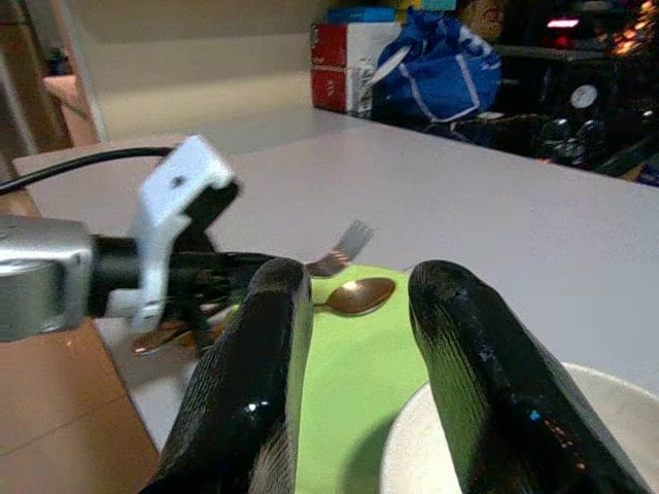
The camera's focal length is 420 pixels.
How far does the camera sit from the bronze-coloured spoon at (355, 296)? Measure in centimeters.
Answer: approximately 36 cm
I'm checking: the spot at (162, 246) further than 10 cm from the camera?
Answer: yes
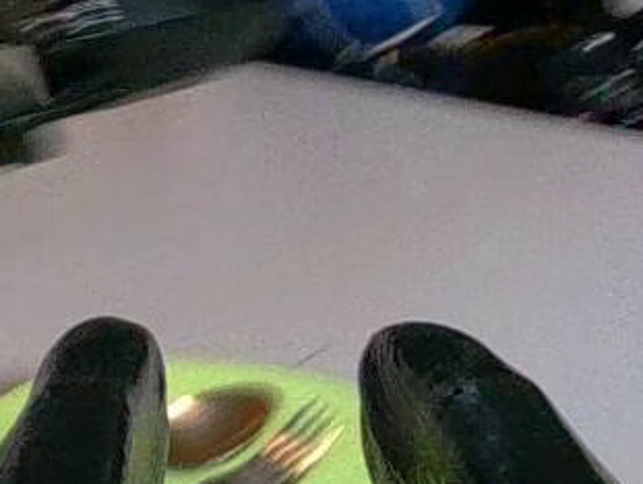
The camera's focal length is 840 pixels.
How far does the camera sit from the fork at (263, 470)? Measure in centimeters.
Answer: approximately 32 cm
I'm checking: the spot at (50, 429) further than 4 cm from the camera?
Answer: yes
